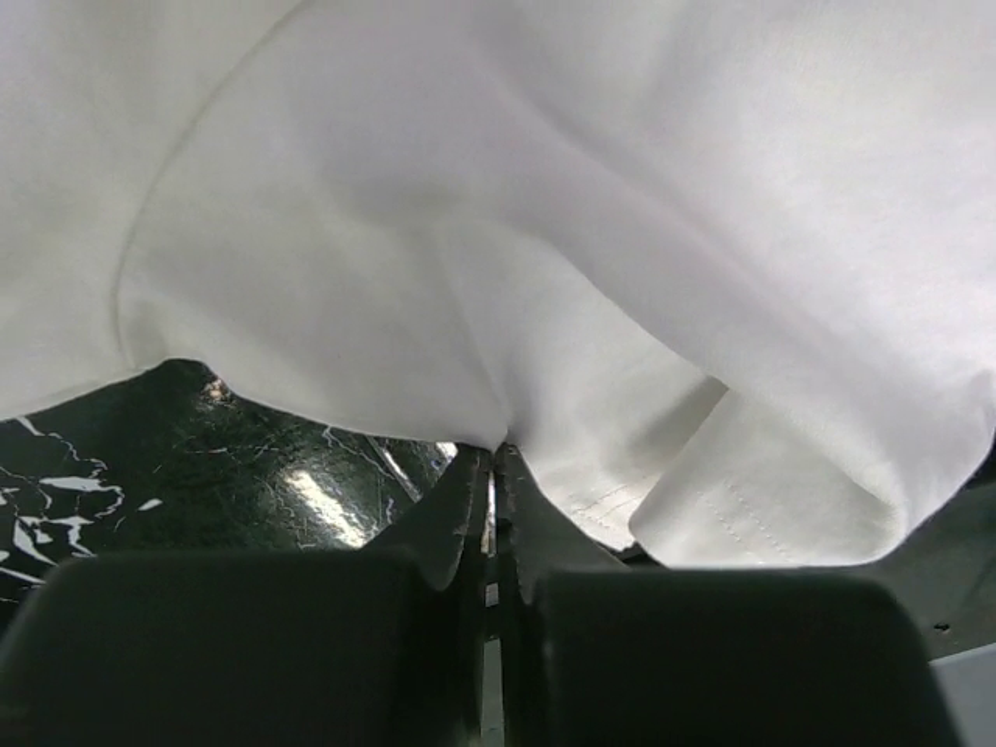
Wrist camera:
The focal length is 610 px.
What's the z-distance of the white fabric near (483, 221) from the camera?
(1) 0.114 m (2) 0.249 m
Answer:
1
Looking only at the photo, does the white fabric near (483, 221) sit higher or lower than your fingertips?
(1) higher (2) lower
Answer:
1
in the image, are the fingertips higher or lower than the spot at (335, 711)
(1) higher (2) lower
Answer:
1
